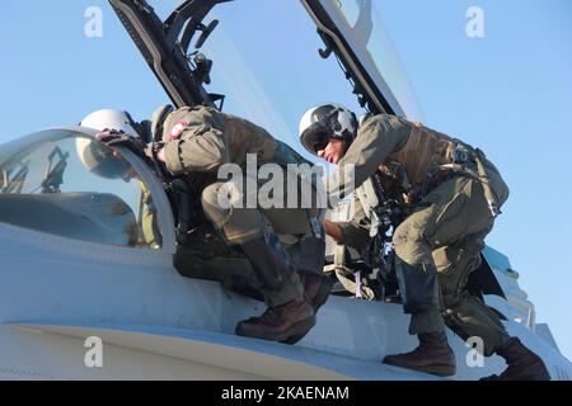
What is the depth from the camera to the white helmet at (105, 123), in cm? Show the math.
Edges: (80, 121), (140, 132)
Real span parallel to the image plane: about 38.3 cm
Span in pixels = sqrt((140 - 80)^2 + (132 - 121)^2) = 61 px
Focal length: about 900 px
Depth = focal length * real span / span in pixels = 900 * 38.3 / 61 = 565.1 cm
